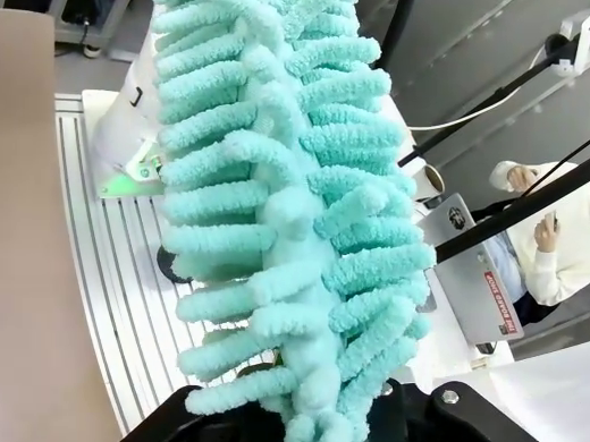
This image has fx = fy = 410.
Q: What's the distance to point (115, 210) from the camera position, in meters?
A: I'd estimate 0.623 m.
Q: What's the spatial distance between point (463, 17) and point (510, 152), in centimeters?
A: About 91.3 cm.
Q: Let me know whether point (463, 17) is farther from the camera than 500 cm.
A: No
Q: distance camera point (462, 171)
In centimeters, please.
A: The depth is 234.5 cm.
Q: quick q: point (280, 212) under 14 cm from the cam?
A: Yes
